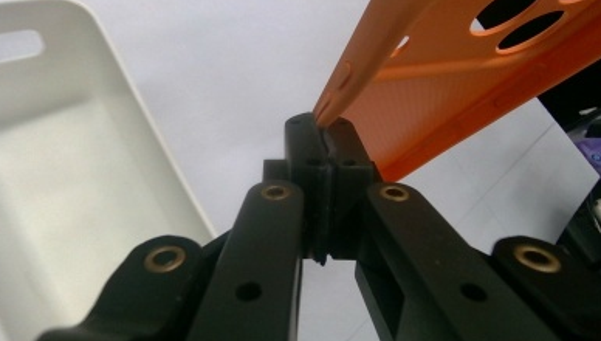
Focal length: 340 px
[INFO] viewer distance to the spot at x=92, y=152: 245 millimeters
[INFO] the spot at x=33, y=19 depth (from camera): 188 millimeters
[INFO] more distant: the spot at x=505, y=171 or the spot at x=65, y=295: the spot at x=505, y=171
[INFO] spatial distance the spot at x=92, y=152 to the spot at x=505, y=171: 467 millimeters
[INFO] line length the spot at x=33, y=19 to the spot at x=79, y=11: 26 millimeters
